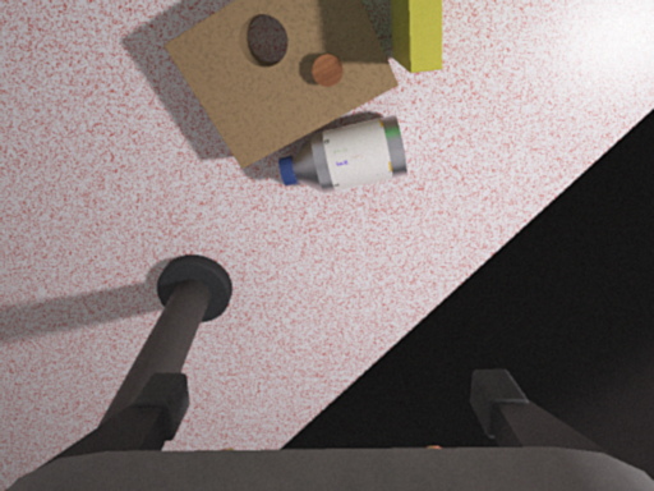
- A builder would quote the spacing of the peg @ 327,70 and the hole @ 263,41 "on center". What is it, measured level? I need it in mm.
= 61
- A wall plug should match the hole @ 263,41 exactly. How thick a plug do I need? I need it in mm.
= 43
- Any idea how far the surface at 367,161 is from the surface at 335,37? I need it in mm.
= 113
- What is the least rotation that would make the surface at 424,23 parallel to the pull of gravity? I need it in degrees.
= 90
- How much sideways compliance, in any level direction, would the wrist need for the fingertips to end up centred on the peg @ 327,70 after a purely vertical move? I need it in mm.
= 47
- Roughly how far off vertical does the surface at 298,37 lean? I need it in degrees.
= 90
